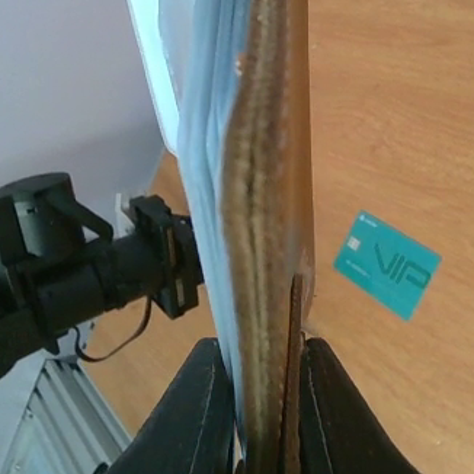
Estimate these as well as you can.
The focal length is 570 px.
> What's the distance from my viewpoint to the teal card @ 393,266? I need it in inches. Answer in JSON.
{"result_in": 17.1}
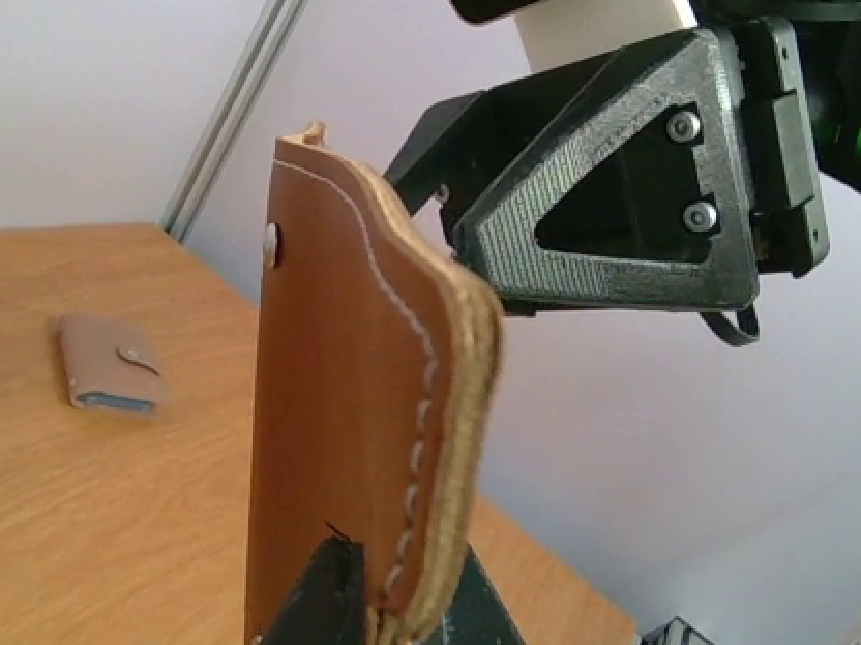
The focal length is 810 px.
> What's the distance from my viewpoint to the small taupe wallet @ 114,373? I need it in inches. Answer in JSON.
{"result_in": 25.7}
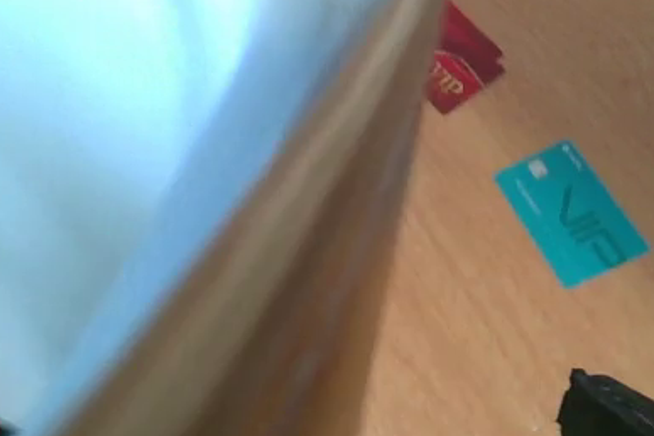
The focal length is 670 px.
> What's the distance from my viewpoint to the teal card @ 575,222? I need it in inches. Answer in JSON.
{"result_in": 15.6}
